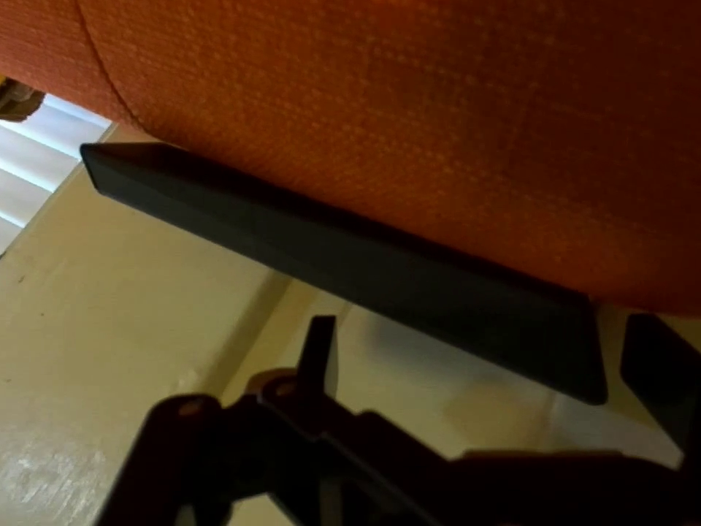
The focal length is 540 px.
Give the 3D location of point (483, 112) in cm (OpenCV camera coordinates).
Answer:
(3.0, -3.4, 11.8)

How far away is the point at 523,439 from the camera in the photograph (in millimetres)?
178

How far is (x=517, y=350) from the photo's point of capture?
14.9 centimetres

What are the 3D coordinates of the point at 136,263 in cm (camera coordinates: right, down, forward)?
(-8.8, 0.0, 22.7)

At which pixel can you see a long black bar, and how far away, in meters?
(350, 256), 0.157 meters

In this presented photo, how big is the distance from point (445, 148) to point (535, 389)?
9.9 cm

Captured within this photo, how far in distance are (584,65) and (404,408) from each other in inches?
5.08

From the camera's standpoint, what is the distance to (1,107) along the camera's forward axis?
10.62 inches

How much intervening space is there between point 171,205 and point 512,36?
4.65 inches

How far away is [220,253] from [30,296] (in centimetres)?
8.1

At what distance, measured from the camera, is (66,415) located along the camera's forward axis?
20.1cm

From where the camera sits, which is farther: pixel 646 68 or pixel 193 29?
pixel 193 29

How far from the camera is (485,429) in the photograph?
0.181 meters

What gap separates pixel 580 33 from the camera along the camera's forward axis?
0.324 feet

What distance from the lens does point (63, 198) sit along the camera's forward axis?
0.832ft

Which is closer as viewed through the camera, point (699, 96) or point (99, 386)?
point (699, 96)

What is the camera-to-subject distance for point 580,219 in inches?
4.88

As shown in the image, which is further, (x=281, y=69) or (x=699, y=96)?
(x=281, y=69)
